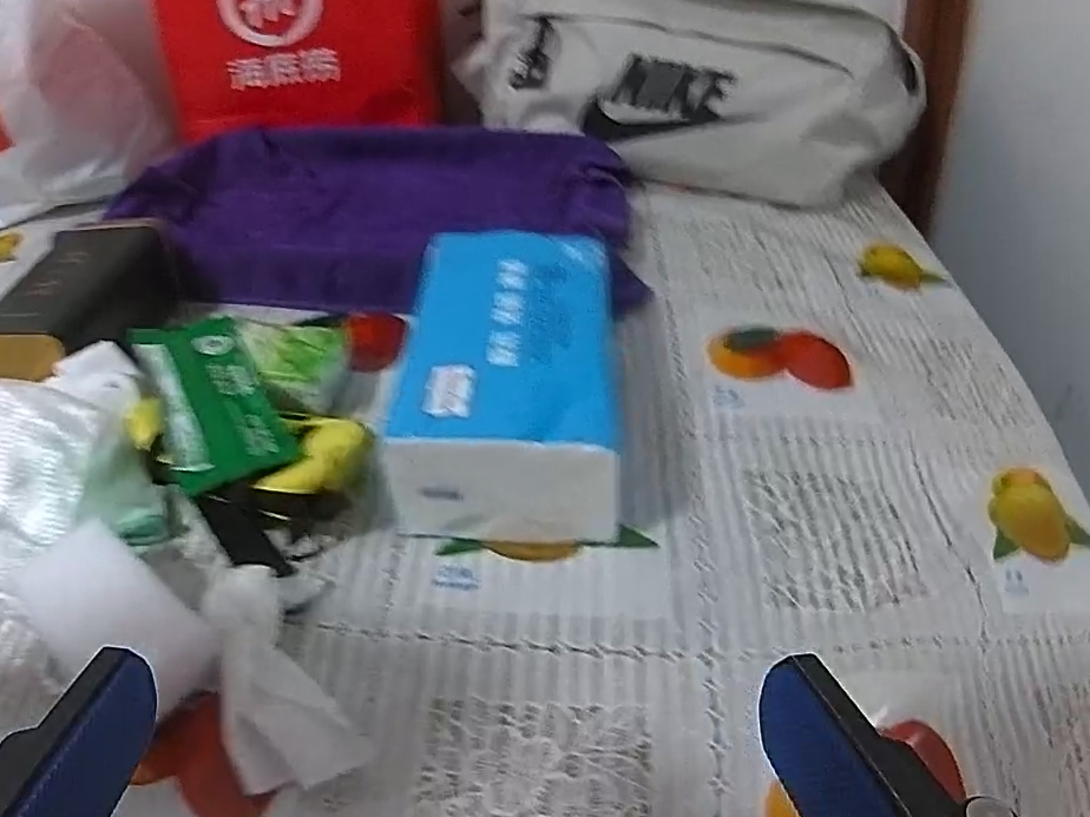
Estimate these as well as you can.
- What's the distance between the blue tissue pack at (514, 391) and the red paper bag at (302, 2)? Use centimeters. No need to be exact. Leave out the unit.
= 43
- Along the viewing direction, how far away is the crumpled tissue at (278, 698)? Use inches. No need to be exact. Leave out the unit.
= 9
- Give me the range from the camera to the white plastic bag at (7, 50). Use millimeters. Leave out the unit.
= 440
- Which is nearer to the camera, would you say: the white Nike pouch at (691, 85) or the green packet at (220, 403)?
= green packet
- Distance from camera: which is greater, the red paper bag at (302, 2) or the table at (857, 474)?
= red paper bag
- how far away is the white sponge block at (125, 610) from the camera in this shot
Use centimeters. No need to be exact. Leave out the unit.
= 24
